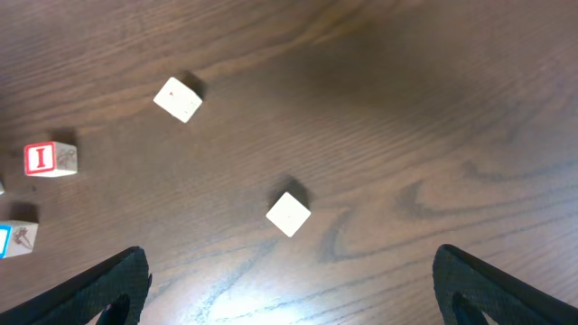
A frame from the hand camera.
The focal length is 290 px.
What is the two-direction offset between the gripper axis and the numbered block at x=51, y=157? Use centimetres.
It's 23.0 centimetres left and 4.2 centimetres down in the gripper's frame.

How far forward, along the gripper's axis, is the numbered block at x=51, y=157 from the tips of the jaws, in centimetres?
Around 18.4 centimetres forward.

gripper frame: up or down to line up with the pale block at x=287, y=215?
In the gripper's own frame, pointing straight at the pale block at x=287, y=215 requires the gripper to move down.

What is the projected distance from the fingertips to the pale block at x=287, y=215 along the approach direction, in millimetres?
154 millimetres ahead.

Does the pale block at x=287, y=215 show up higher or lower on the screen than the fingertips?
The pale block at x=287, y=215 is higher in the picture.

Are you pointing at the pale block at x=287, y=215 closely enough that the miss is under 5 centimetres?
Nope.

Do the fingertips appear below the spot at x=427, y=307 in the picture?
Nope.

